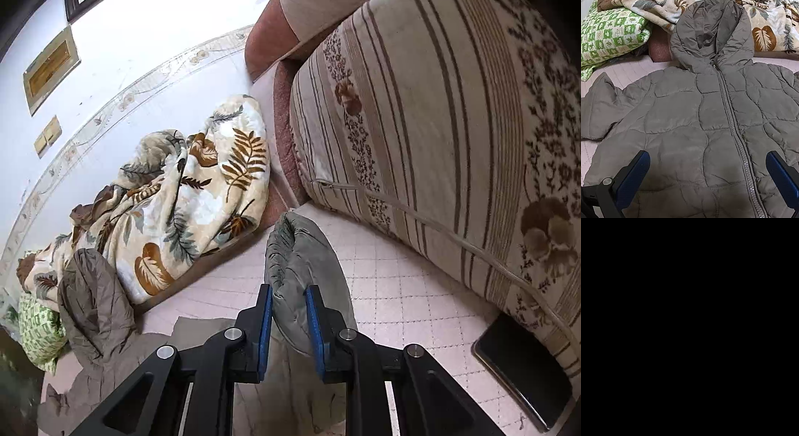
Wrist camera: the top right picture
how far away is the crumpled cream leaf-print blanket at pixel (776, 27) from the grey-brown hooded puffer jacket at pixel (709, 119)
49.5 centimeters.

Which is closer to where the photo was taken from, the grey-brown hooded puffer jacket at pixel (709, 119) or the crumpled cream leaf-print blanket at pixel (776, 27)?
The grey-brown hooded puffer jacket.

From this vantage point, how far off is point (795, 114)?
20.9 centimeters.

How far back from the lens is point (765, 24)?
41.5 centimeters.

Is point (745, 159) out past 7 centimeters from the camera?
Yes.

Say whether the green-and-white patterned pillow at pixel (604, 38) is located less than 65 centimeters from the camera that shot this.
Yes.

